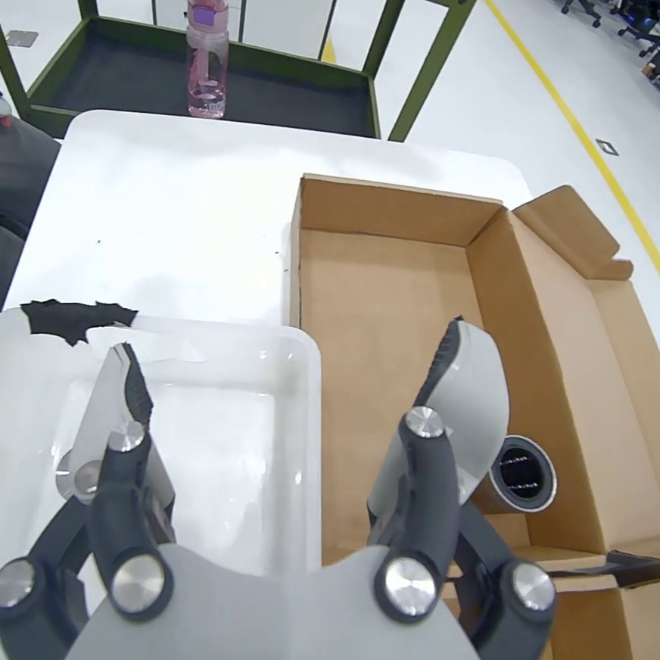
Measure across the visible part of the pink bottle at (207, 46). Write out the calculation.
True size ≈ 7.3 cm
Endpoints: (187, 46), (229, 46)
Size in the image = 229 - 187 = 42 px
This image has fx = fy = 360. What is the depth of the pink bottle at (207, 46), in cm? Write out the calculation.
Distance = focal length · true size / size in the image = 360 · 7.3 / 42 = 62.6 cm
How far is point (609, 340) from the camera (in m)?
0.422
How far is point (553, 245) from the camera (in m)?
0.401
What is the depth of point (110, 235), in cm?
36.1
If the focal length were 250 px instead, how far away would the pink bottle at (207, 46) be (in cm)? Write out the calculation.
Distance = focal length · true size / size in the image = 250 · 7.3 / 42 = 43.5 cm
